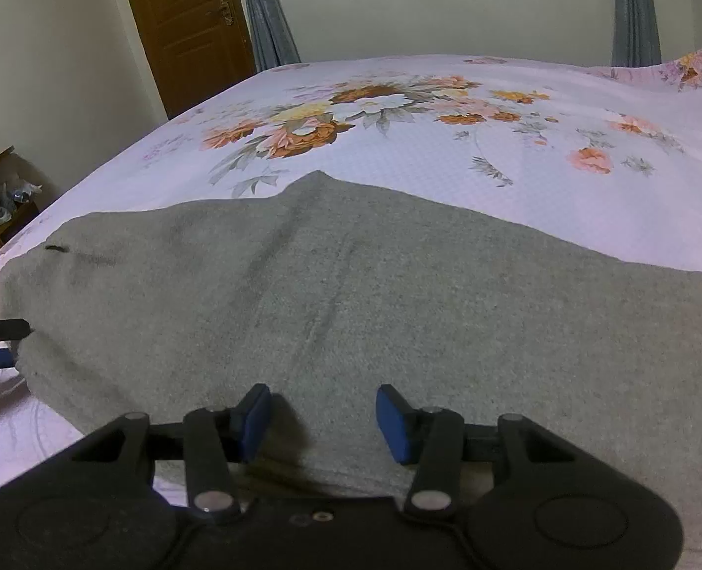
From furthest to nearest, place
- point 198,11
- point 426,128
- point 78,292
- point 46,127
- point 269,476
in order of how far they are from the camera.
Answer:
point 198,11
point 46,127
point 426,128
point 78,292
point 269,476

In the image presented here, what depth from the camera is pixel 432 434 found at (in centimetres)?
8.5

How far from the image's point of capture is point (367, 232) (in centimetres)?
23.8

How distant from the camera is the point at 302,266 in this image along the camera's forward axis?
0.227 metres

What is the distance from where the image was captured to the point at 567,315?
0.555 ft

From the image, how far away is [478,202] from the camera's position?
281mm

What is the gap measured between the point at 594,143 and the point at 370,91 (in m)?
0.414

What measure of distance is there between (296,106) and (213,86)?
180.2cm

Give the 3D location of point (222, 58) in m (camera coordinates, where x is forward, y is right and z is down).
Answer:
(1.805, -0.742, -1.381)

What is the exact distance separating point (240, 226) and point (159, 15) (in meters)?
2.442

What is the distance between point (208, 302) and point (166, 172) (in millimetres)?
365

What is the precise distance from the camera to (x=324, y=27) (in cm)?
160.0

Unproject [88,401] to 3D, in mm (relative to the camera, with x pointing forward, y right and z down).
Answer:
(161, -148, 64)

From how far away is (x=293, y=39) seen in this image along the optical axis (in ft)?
5.446

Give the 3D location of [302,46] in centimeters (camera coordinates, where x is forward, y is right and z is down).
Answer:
(170.3, -24.1, -132.1)

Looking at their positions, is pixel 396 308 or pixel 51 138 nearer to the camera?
pixel 396 308

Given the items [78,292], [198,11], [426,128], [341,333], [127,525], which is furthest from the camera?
[198,11]

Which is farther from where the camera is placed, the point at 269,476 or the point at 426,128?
the point at 426,128

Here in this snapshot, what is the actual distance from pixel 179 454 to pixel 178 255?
0.211m

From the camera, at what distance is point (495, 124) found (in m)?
0.405

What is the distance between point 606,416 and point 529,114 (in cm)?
45.3

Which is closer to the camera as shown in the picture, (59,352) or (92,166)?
(59,352)

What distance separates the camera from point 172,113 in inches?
85.95
